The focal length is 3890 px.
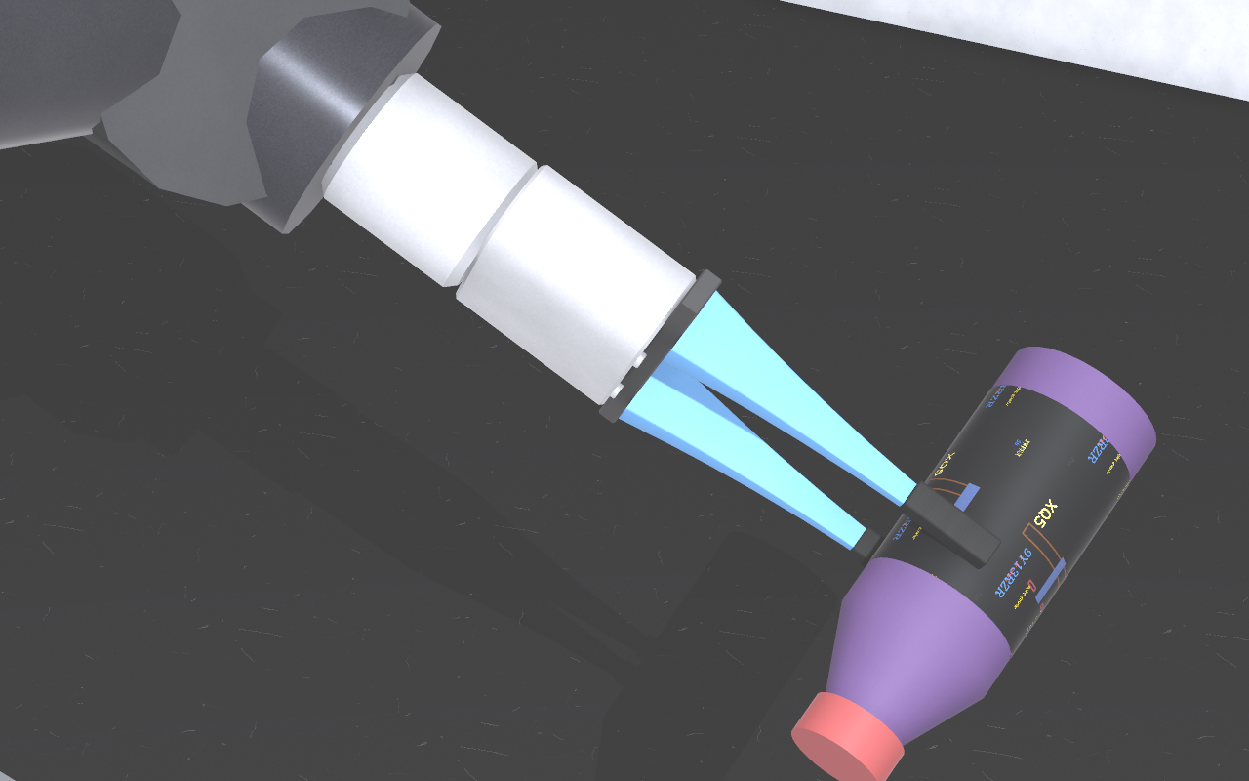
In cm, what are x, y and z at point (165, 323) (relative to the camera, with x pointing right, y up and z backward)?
(-42.5, 6.2, -359.5)

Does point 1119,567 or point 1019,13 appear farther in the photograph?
point 1019,13

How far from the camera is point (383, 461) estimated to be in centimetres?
330.8

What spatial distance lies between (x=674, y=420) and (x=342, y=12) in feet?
0.520

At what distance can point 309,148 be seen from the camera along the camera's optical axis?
1093 mm

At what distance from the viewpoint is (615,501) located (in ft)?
10.591

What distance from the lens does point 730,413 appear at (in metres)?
1.155

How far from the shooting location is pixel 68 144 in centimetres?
404.4

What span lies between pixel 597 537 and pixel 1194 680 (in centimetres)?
52.1

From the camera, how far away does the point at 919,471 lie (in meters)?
3.274

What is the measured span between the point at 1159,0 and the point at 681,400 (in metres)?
3.069

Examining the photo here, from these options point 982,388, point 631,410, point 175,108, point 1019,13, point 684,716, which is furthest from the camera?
point 1019,13

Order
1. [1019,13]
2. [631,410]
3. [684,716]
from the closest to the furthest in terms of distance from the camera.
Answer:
[631,410], [684,716], [1019,13]

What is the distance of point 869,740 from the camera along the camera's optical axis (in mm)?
1095

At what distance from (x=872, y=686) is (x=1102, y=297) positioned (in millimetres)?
2555

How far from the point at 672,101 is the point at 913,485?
306.0 centimetres

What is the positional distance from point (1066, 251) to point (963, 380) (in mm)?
330

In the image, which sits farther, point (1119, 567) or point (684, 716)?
point (1119, 567)

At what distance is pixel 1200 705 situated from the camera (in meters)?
2.888

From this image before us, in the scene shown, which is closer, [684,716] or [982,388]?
[684,716]

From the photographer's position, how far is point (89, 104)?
1.059m

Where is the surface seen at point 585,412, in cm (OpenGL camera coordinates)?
(-3.4, -1.9, -339.6)

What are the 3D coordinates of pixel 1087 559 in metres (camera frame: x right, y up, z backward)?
(0.371, -0.136, -3.114)
